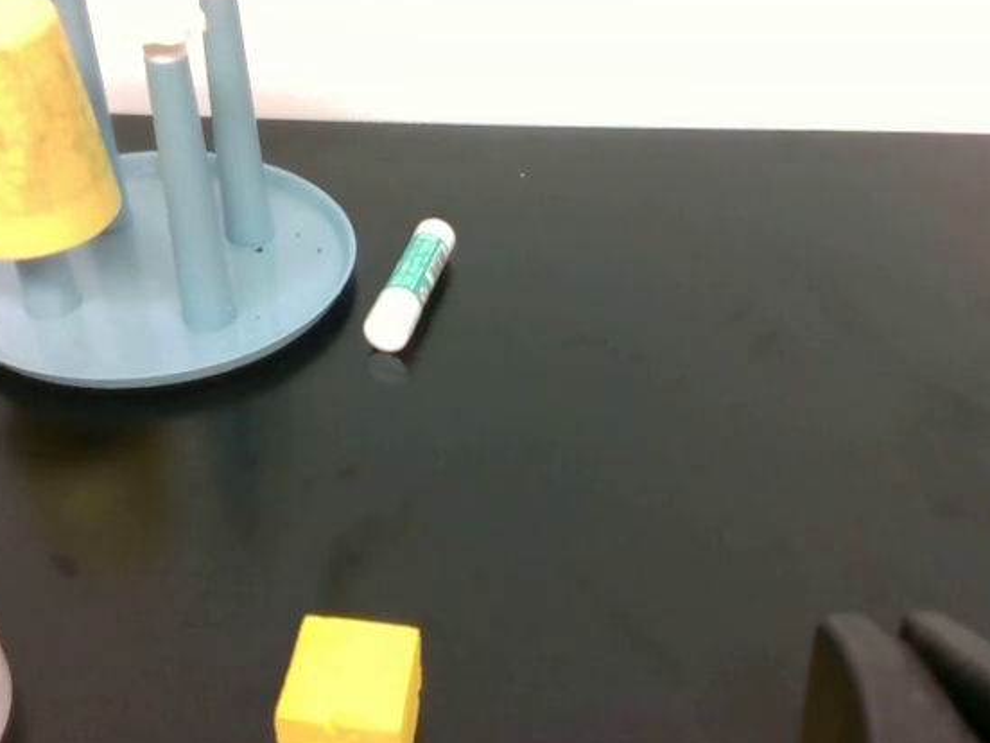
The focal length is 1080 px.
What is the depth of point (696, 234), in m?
0.57
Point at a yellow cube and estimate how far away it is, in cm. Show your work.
Location: (350, 693)
Endpoints: (281, 696), (416, 714)
Size in pixels = √((416 - 281)² + (714 - 696)²) = 136 px
True size ≈ 3.8 cm
Depth = focal length × true size / size in pixels = 1080 × 3.8 / 136 = 30.2 cm
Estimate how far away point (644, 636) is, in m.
0.36
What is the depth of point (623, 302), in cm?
52.1
